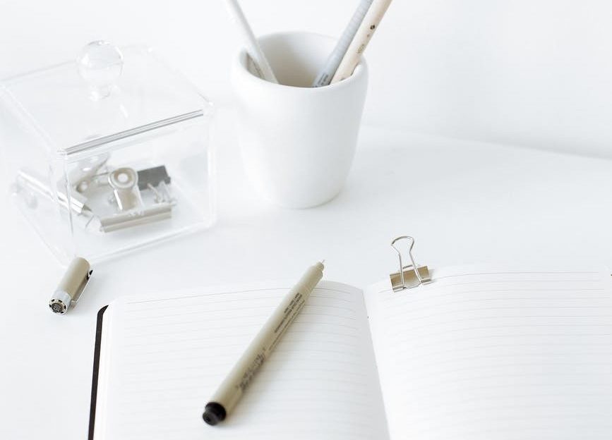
* **the round glass knob on lid depth estimate:** 0.683 m
* **closest to lens, the pen cap or the surface at column 530, row 17:** The pen cap
* **the white ceramic pencil cup @ column 297, row 121–the round glass knob on lid @ column 100, row 67 distance:** 0.119 m
* **estimated 3D distance, the pen cap @ column 70, row 285 to the surface at column 181, row 235:** 0.083 m
* **the white ceramic pencil cup camera depth:** 0.666 m
* **the pen clip @ column 82, row 286 z-depth:** 0.648 m
